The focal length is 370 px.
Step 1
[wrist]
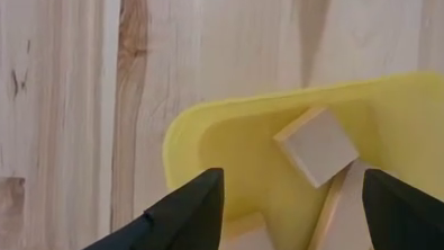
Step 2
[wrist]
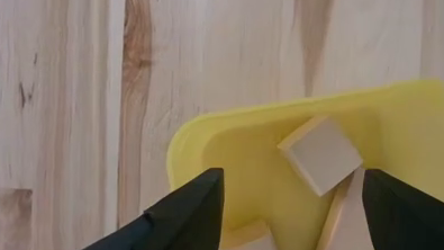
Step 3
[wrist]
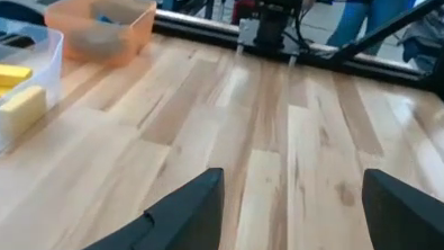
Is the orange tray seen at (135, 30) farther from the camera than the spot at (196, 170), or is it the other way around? The orange tray seen at (135, 30) is further away.
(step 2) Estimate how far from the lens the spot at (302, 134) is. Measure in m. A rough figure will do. Roughly 0.17 m.
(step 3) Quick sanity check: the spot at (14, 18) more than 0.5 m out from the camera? Yes.
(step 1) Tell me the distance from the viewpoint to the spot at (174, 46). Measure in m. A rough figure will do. Approximately 0.20 m.
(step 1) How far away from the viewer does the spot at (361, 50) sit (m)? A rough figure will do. It's 0.21 m away.
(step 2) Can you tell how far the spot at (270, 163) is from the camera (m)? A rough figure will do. Looks like 0.20 m.
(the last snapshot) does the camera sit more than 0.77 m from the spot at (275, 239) No.
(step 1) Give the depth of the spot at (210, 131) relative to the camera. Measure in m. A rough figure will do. Estimated at 0.20 m.
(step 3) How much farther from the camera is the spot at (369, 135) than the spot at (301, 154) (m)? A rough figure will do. That's about 0.07 m.
